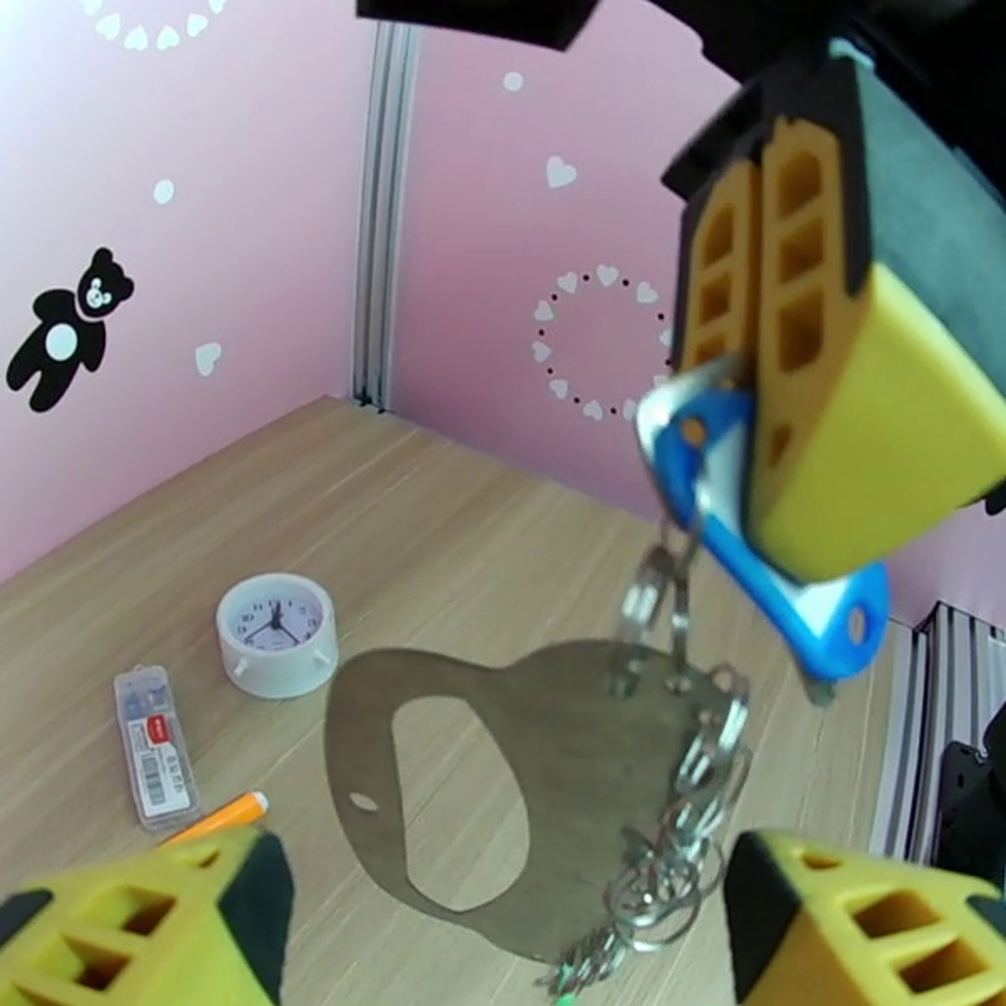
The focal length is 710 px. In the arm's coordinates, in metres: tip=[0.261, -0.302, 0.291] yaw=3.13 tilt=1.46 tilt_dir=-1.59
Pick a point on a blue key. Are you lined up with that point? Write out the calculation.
Blue key: pixel (776, 582)
Where the gripper would land if lowered straight down: below the image
Offset right in the image: about 0.028 m
Offset up in the image: about 0.018 m
Image right, in the arm's axes = (cos(yaw), sin(yaw)) = (cos(3.13), sin(3.13)) = (-1.000, 0.012)
Image up, in the arm's axes = (-sin(yaw), cos(yaw)) = (-0.012, -1.000)
Move = offset right * image right + offset up * image up = 0.028 * (-1.000, 0.012) + 0.018 * (-0.012, -1.000) = (-0.028, -0.018) m
Goal = tip + move = (0.261, -0.302) + (-0.028, -0.018) = (0.233, -0.320) m
Distance to move = sqrt((-0.028)^2 + (-0.018)^2) = 0.033 m
Lined up (within 0.02 m)? 0.033 >= 0.02, so no
